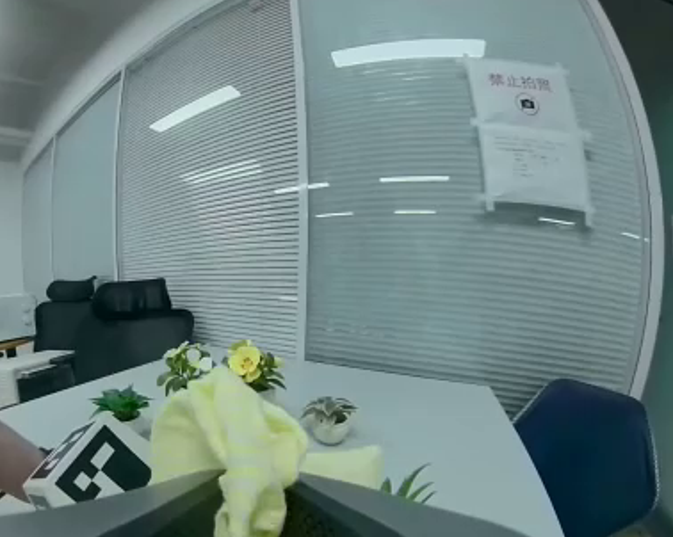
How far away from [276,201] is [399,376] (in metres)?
0.70

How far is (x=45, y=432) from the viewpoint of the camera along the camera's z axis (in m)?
0.23

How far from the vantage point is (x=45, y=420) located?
0.861ft

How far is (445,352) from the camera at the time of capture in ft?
2.60

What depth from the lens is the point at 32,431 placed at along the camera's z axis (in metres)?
0.22

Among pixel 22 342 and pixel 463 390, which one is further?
pixel 22 342

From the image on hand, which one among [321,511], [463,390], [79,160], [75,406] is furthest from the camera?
[79,160]

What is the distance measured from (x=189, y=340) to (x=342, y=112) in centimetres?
101.1

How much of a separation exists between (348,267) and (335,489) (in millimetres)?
812

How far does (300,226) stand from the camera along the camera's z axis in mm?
910

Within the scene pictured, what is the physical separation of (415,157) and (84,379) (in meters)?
1.45

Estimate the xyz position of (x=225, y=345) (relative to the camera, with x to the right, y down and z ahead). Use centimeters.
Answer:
(-43.7, 30.2, 97.3)

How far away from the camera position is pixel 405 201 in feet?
2.79

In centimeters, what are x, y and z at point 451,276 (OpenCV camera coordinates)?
(33.4, 1.5, 80.5)

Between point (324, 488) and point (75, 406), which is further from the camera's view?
point (75, 406)

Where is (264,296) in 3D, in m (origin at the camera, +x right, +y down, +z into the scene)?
(-0.255, 0.094, 0.939)

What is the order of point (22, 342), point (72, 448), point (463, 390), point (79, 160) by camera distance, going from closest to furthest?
1. point (72, 448)
2. point (463, 390)
3. point (22, 342)
4. point (79, 160)

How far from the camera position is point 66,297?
104.1 centimetres

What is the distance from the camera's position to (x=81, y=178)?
132.8cm

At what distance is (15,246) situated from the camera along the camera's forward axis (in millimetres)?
1647

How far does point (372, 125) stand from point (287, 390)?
2.754 ft

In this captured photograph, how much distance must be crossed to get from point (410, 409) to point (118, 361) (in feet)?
3.44
